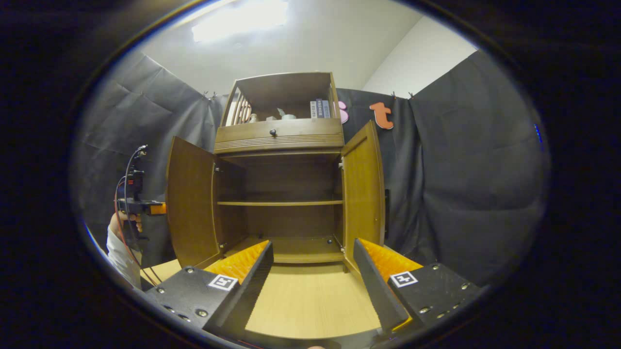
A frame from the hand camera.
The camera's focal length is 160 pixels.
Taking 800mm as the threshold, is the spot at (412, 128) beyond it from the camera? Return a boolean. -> True
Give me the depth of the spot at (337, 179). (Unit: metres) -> 0.78m.
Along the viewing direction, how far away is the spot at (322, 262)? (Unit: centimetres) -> 72cm.
